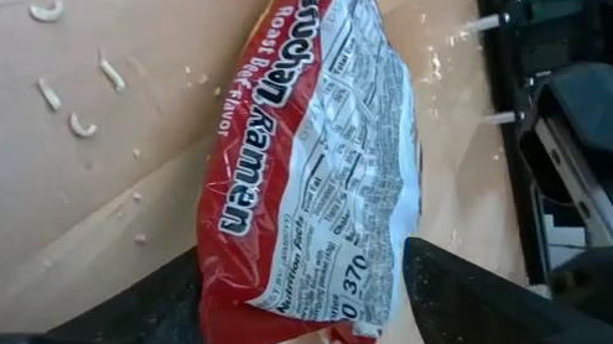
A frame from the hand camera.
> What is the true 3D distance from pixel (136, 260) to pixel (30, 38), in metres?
approximately 0.049 m
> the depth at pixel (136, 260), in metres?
approximately 0.085 m
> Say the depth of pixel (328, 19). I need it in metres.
approximately 0.110 m
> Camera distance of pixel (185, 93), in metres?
approximately 0.099 m
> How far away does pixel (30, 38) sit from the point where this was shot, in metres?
approximately 0.071 m
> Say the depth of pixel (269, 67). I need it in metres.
approximately 0.098 m
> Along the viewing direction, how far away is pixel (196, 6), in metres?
approximately 0.105 m
